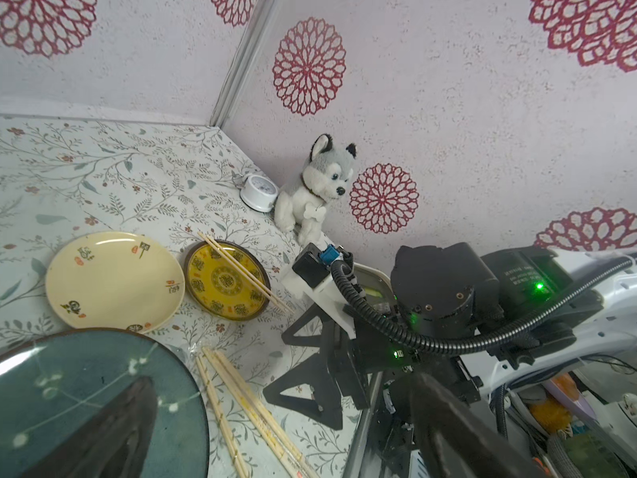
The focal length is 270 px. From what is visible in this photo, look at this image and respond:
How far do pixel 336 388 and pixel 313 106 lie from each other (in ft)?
2.207

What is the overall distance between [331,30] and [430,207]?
1.554ft

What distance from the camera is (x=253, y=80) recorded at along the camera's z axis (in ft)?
2.543

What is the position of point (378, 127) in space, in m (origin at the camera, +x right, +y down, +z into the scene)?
(0.142, -0.261, 0.681)

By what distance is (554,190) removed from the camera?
1.939ft

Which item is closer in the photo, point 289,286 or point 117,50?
point 289,286

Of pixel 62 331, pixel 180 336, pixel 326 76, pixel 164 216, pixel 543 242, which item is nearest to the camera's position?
pixel 62 331

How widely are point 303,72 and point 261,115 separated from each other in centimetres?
17.1

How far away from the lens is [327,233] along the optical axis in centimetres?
81.6

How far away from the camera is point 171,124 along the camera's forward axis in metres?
0.673

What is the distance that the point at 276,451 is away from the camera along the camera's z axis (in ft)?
1.034

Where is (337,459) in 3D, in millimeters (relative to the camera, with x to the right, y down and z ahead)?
(23, 273, 361)

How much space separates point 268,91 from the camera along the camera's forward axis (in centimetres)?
76.6

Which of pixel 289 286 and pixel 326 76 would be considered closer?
pixel 289 286

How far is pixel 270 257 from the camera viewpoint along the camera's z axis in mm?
548

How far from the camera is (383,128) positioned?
0.676 m

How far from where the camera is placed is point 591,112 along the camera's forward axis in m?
0.542

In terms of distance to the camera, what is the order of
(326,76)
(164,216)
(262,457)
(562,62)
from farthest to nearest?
(326,76) → (562,62) → (164,216) → (262,457)

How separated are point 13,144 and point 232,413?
0.475 meters

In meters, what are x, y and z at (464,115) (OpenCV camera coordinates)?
(0.307, -0.249, 0.609)

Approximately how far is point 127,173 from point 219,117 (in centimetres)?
42.2

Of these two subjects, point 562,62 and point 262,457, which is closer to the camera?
point 262,457

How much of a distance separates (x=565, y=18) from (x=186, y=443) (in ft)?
2.741
